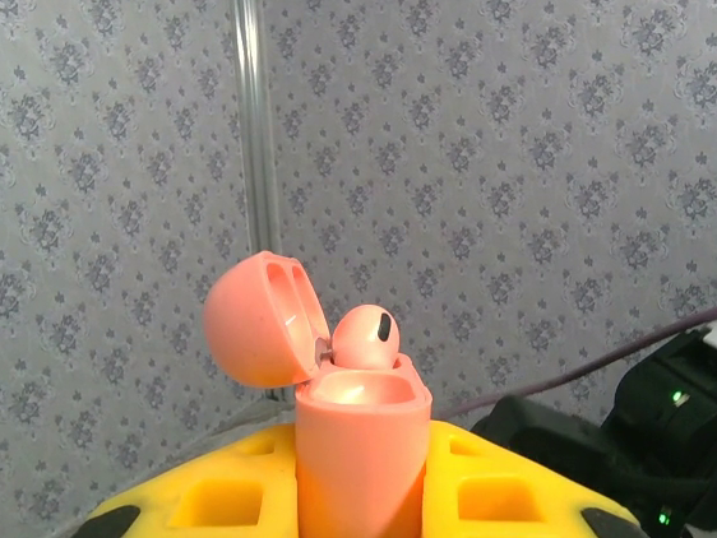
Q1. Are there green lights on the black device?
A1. yes

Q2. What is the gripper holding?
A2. a pink earbud charging case

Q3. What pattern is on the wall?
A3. small floral motifs

Q4. What's the length of the vector from the point at (227, 219) to the orange-red charging case @ (360, 464)?
A4. 82.5 cm

